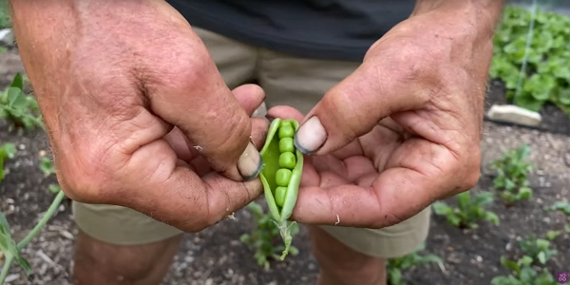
> the depth at the khaki shorts?
119.8 centimetres.
